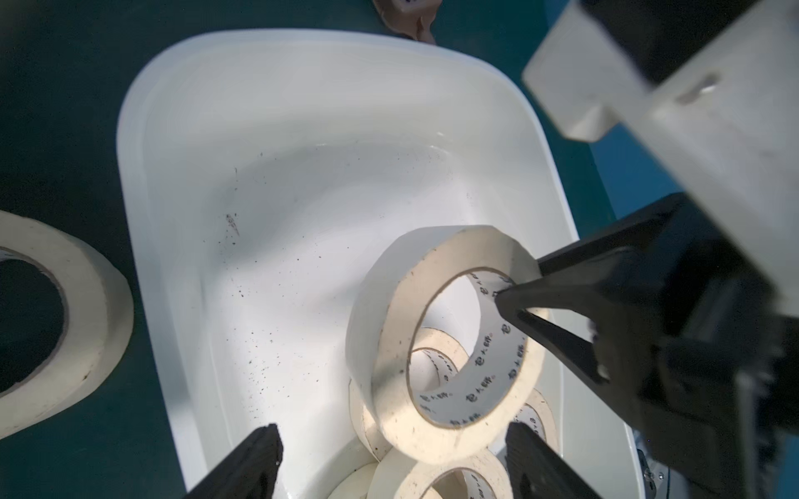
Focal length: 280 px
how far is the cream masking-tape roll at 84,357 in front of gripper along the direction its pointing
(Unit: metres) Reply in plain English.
About 0.052 metres.

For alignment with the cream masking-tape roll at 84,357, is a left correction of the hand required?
yes

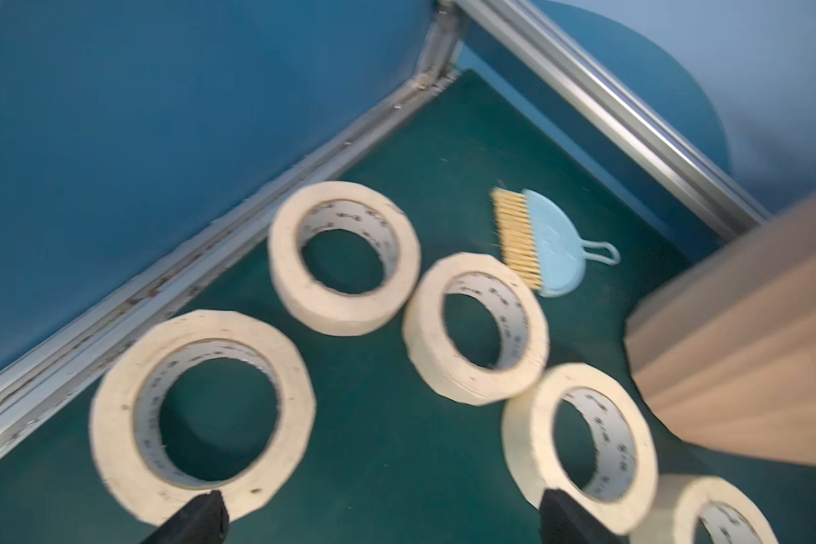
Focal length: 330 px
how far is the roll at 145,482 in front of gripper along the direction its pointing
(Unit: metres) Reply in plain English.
About 0.048 metres.

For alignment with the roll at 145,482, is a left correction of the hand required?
yes

